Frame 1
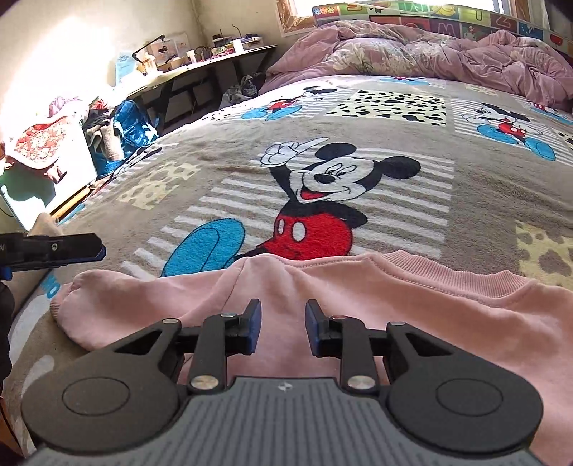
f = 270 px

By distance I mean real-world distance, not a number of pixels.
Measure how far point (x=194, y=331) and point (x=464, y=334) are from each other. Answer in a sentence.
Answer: Taking depth into account, point (x=194, y=331) and point (x=464, y=334) are 15.8 centimetres apart.
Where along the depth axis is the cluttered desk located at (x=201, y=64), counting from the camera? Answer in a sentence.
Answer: The z-distance from the camera to the cluttered desk located at (x=201, y=64) is 108.4 centimetres.
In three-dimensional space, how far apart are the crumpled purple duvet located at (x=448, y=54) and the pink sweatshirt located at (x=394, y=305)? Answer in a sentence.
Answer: From the crumpled purple duvet located at (x=448, y=54) to the pink sweatshirt located at (x=394, y=305) it is 121.7 centimetres.
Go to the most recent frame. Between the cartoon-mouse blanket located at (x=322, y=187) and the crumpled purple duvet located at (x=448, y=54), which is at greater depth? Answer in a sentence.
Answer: Between the cartoon-mouse blanket located at (x=322, y=187) and the crumpled purple duvet located at (x=448, y=54), the greater distance from the camera belongs to the crumpled purple duvet.
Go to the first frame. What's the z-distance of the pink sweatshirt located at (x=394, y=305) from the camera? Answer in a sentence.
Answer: Relative to the camera, the pink sweatshirt located at (x=394, y=305) sits at a depth of 16.6 centimetres.
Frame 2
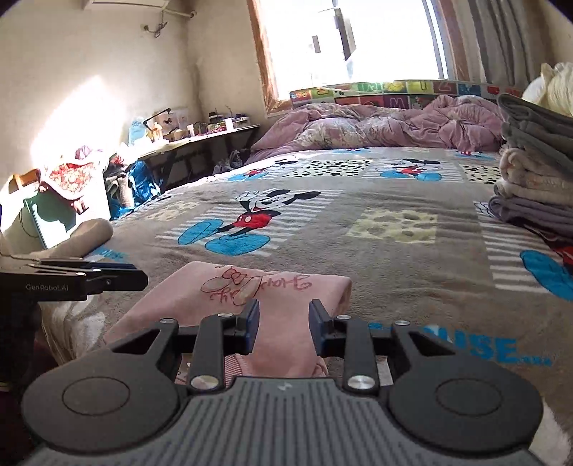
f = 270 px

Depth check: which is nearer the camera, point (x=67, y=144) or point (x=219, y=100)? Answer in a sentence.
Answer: Between point (x=67, y=144) and point (x=219, y=100), the one more in the foreground is point (x=67, y=144).
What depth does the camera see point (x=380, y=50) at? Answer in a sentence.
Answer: From the look of it, point (x=380, y=50) is 140.0 centimetres from the camera.
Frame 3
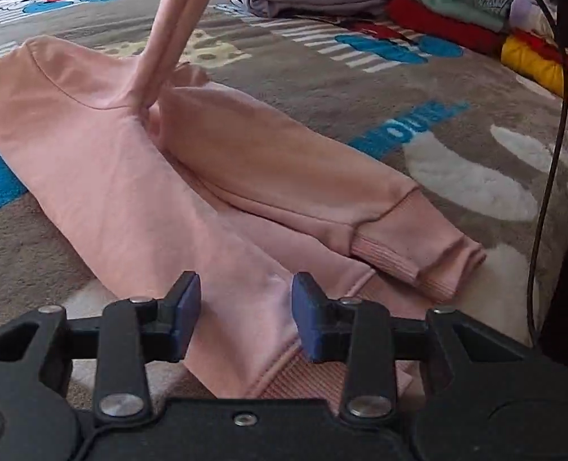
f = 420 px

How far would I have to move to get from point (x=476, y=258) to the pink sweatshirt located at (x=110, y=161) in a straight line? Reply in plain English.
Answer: Straight-line distance, point (x=476, y=258) to the pink sweatshirt located at (x=110, y=161): 21.1 centimetres.
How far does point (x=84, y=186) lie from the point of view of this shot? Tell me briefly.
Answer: The z-distance from the camera to point (x=84, y=186) is 19.7 centimetres.
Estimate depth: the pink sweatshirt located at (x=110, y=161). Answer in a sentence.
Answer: From where the picture was taken, the pink sweatshirt located at (x=110, y=161) is about 20.0 centimetres away.
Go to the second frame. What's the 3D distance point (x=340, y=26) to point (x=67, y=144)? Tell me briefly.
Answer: Going straight from point (x=340, y=26) to point (x=67, y=144) covers 206.5 centimetres.
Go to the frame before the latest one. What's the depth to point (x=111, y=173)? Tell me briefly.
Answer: The depth of point (x=111, y=173) is 123.4 centimetres.
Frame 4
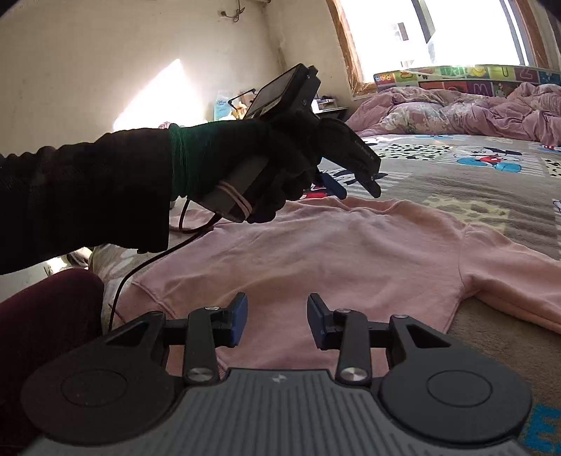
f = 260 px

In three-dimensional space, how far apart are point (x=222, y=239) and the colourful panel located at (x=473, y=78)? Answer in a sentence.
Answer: Between point (x=222, y=239) and the colourful panel located at (x=473, y=78), the distance is 169.9 centimetres.
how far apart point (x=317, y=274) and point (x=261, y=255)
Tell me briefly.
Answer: Between point (x=317, y=274) and point (x=261, y=255), the distance is 8.6 centimetres.
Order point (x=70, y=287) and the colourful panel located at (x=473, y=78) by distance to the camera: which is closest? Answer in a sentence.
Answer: Of point (x=70, y=287) and the colourful panel located at (x=473, y=78), the camera is closer to point (x=70, y=287).
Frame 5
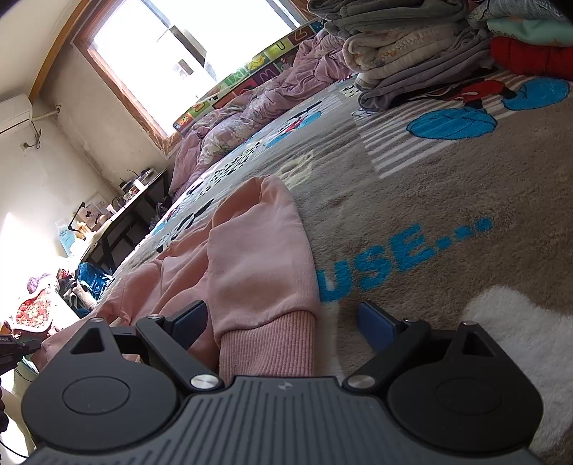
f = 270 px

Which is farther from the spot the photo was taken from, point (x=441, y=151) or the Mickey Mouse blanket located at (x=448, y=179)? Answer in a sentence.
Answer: Given point (x=441, y=151) and the Mickey Mouse blanket located at (x=448, y=179), the farther one from the lens is point (x=441, y=151).
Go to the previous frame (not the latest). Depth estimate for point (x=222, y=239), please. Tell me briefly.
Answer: The depth of point (x=222, y=239) is 36.7 centimetres.
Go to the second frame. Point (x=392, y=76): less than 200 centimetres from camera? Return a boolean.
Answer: True
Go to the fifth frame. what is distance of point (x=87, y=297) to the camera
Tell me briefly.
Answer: In camera coordinates, point (x=87, y=297) has a depth of 116.1 centimetres.
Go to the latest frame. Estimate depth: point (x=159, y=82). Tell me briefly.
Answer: The range from the camera to point (x=159, y=82) is 163.4 centimetres.
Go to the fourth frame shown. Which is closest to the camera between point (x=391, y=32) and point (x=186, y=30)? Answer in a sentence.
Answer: Point (x=391, y=32) and point (x=186, y=30) differ in depth, and the closer of them is point (x=391, y=32).
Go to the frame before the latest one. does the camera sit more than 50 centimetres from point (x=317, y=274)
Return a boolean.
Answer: False
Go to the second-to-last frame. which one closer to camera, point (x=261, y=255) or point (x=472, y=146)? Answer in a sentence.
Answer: For point (x=261, y=255) versus point (x=472, y=146), closer to the camera is point (x=261, y=255).
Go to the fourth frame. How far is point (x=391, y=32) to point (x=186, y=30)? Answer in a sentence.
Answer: A straight line from point (x=391, y=32) to point (x=186, y=30) would be 160.2 centimetres long.
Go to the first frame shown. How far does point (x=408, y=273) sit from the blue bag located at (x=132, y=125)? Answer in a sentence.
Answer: distance from the blue bag located at (x=132, y=125) to point (x=408, y=273) is roughly 129.6 centimetres
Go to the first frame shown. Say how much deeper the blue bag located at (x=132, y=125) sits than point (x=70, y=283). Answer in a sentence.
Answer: Behind point (x=70, y=283), at a greater camera distance, sits the blue bag located at (x=132, y=125), by 77.7 centimetres.
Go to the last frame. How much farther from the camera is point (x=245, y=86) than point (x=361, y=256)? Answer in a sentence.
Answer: Measured from the camera, point (x=245, y=86) sits behind point (x=361, y=256) by 138.2 centimetres.
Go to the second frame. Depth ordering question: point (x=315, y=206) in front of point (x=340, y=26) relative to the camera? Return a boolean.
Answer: True
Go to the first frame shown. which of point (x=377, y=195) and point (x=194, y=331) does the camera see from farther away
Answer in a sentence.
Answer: Between point (x=377, y=195) and point (x=194, y=331), the object deeper in the scene is point (x=377, y=195).
